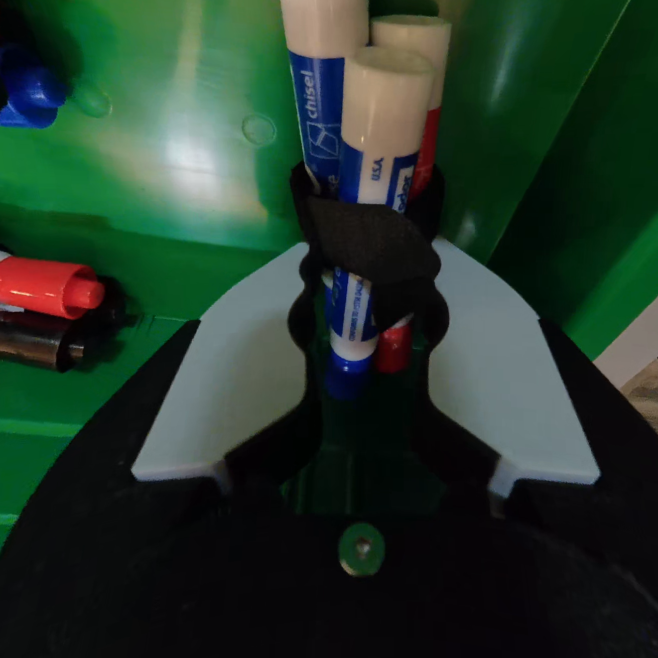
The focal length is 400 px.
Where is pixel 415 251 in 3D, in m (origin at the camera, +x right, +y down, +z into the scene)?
(0.023, -0.021, 0.099)

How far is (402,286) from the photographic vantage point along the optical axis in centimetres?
10.7

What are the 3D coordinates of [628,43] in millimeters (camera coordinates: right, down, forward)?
(72, -68, 81)

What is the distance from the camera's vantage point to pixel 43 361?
143 millimetres

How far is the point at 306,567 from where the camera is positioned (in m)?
0.053

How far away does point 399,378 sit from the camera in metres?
0.179

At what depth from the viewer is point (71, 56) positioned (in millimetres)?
102

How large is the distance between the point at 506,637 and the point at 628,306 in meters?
0.083

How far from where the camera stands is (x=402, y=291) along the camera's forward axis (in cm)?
10.9

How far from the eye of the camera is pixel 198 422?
0.247 feet

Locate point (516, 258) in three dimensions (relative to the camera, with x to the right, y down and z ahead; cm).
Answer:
(6.4, -2.5, 12.8)

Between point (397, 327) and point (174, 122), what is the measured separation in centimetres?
9.3

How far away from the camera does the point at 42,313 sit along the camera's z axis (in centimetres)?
14.7

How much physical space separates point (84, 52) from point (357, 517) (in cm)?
12.4

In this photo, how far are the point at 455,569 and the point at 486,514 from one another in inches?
0.43

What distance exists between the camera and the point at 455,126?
0.107m
